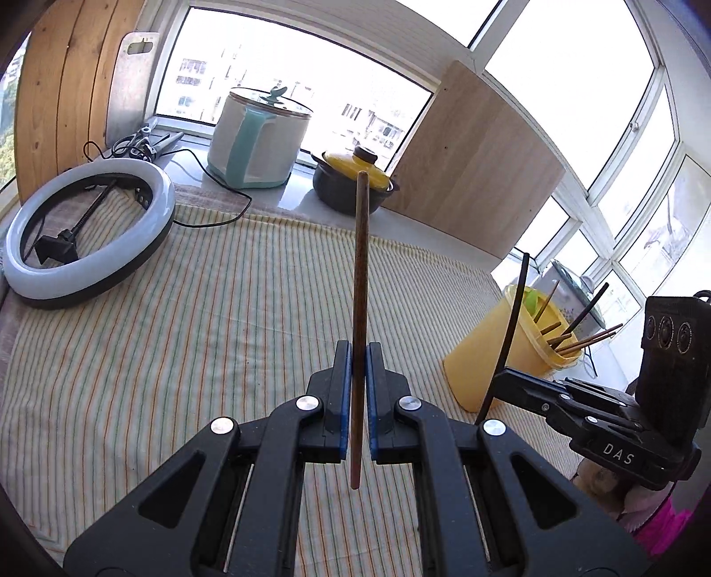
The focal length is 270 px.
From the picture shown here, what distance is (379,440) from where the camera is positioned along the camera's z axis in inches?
2.60

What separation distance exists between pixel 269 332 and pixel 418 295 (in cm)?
25.7

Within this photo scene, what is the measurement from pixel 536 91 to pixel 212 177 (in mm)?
925

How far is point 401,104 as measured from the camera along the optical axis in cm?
57.1

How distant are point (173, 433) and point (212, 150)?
43.2cm

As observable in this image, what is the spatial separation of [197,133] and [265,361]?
1.784 ft

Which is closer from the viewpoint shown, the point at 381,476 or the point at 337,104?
the point at 381,476

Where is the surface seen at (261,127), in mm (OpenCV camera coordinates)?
(-135, -219, 331)

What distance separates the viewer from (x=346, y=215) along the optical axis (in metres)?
0.526

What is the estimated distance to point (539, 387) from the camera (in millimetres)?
131

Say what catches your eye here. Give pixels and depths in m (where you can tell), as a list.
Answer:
- yellow container (485, 360): 0.276 m
- striped cloth (200, 320): 0.226 m
- brown chopstick (361, 284): 0.123 m
- black chopstick (511, 329)

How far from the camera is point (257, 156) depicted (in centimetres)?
37.3

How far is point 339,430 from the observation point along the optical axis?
0.071 metres

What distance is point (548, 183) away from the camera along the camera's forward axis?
692 millimetres

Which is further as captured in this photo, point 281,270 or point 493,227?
point 493,227

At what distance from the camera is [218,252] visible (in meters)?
0.295

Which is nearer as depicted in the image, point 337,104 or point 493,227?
point 337,104

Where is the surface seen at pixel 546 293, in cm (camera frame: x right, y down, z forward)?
(52.0, 3.6, 61.9)
